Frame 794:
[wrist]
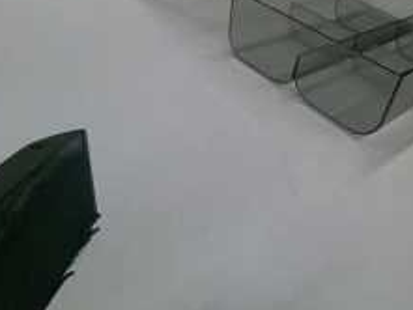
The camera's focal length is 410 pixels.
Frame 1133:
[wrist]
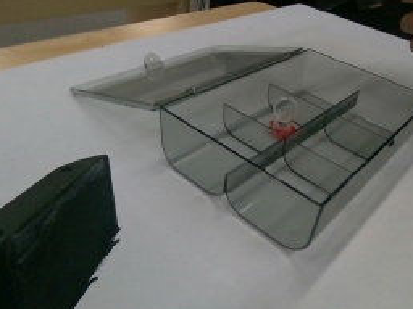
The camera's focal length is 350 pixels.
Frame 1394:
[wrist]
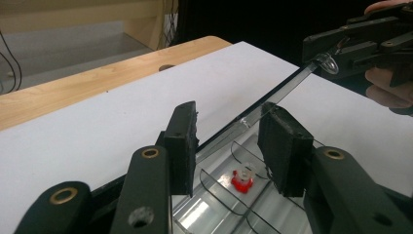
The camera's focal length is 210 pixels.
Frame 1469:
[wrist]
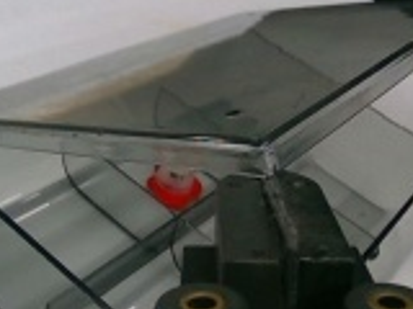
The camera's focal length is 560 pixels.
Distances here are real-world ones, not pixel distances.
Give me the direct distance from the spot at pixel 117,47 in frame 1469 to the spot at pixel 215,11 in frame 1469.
Around 4.2 in.
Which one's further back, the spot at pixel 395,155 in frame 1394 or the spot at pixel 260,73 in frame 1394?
It would be the spot at pixel 260,73 in frame 1394.
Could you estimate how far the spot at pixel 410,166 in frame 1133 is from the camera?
Depth: 10.3 in.
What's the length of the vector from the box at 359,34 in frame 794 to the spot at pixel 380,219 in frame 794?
About 5.5 in, straight-line.
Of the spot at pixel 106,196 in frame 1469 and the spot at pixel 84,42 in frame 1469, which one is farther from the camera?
The spot at pixel 84,42 in frame 1469 is the farther one.
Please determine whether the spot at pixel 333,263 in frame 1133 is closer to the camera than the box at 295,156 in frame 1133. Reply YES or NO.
YES
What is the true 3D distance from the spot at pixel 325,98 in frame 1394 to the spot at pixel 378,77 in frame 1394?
They're about 8.1 in apart.
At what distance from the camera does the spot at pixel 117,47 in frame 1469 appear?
That's 13.4 in.
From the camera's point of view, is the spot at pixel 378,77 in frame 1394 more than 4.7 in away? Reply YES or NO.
YES
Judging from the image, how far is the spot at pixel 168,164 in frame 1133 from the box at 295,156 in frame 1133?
That's roughly 3.8 in.
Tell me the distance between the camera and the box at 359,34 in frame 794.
Maybe 10.2 in.
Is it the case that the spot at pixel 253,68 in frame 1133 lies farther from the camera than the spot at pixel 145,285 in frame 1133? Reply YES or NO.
YES
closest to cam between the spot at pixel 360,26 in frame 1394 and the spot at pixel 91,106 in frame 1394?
It looks like the spot at pixel 360,26 in frame 1394 is nearer.
